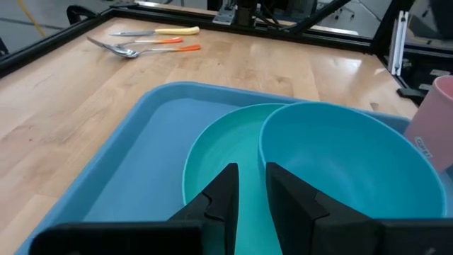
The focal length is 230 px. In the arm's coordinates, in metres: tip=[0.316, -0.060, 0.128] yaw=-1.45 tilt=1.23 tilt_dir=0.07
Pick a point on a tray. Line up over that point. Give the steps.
Tray: pixel (124, 188)
Spot straight below the gripper: below the picture
Gap right in the picture ~ -0.103 m
Gap up in the picture ~ 0.072 m
Picture right, in the arm's axes = (cos(yaw), sin(yaw)) = (cos(-1.45), sin(-1.45)) = (0.121, -0.993)
Picture up, in the arm's axes = (-sin(yaw), cos(yaw)) = (0.993, 0.121)
Move = gap right * picture right + gap up * picture up = -0.103 * (0.121, -0.993) + 0.072 * (0.993, 0.121) = (0.059, 0.111) m
Goal = tip + move = (0.316, -0.060) + (0.059, 0.111) = (0.375, 0.051) m
Length of the move = sqrt(0.059**2 + 0.111**2) = 0.126 m
Lined up already (within 0.02 m)? 0.126 >= 0.02, so no
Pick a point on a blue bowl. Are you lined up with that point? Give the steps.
Blue bowl: pixel (330, 144)
Spot straight below the gripper: below the picture
Gap right in the picture ~ 0.117 m
Gap up in the picture ~ 0.115 m
Picture right, in the arm's axes = (cos(yaw), sin(yaw)) = (cos(-1.45), sin(-1.45)) = (0.121, -0.993)
Picture up, in the arm's axes = (-sin(yaw), cos(yaw)) = (0.993, 0.121)
Move = gap right * picture right + gap up * picture up = 0.117 * (0.121, -0.993) + 0.115 * (0.993, 0.121) = (0.128, -0.102) m
Goal = tip + move = (0.316, -0.060) + (0.128, -0.102) = (0.444, -0.162) m
Length of the move = sqrt(0.128**2 + (-0.102)**2) = 0.164 m
Lined up (within 0.02 m)? 0.164 >= 0.02, so no
